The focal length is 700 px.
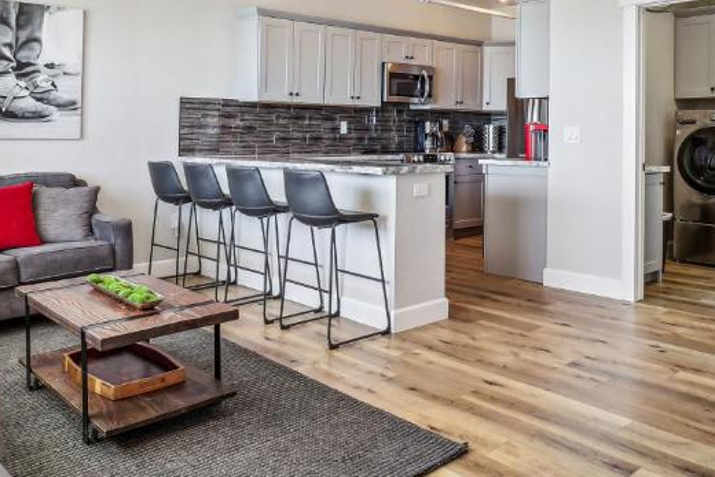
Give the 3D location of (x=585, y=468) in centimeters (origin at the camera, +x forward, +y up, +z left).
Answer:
(260, -79, -79)

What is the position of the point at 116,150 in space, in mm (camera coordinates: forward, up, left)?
(5441, 709, 1931)

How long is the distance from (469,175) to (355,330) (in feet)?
14.0

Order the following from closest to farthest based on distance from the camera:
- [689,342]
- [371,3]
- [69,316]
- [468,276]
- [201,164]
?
[69,316], [689,342], [201,164], [468,276], [371,3]

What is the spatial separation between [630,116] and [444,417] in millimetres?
2857

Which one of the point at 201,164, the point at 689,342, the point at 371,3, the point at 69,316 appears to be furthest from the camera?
the point at 371,3

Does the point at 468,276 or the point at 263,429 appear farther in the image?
the point at 468,276

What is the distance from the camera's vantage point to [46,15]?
4890mm

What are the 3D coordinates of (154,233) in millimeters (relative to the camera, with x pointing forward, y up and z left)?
(5700, 58, 1674)

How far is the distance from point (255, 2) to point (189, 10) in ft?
2.50

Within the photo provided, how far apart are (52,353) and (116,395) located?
2.29 ft

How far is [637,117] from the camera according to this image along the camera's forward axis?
4.84 meters

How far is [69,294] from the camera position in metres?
3.11

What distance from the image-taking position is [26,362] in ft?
10.6

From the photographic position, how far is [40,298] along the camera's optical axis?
9.95 ft

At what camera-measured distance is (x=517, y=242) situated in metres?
5.71

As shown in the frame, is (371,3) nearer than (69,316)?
No

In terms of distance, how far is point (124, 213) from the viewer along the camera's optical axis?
560cm

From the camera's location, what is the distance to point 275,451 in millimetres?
2653

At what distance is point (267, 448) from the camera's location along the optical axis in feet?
8.77

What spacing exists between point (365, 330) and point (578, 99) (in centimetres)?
241

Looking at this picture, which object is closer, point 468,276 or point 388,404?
point 388,404

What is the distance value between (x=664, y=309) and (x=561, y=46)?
2.01 meters
